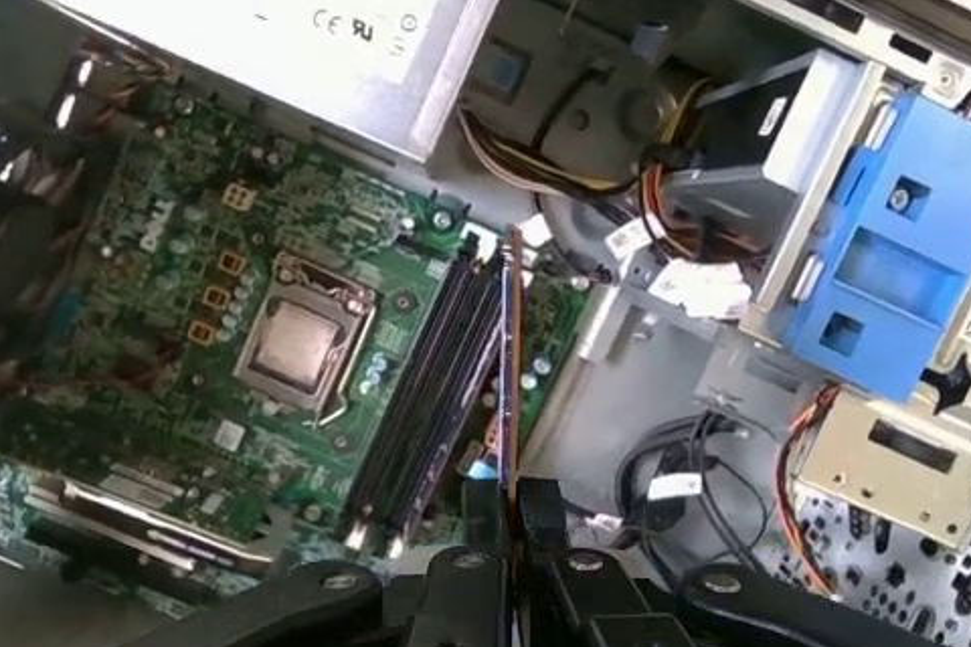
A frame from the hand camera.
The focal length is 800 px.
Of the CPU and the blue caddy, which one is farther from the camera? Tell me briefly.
The CPU, I'd say.
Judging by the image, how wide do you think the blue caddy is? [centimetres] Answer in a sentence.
My estimate is 4.6 cm.
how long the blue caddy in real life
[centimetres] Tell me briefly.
Probably 8.1 cm.
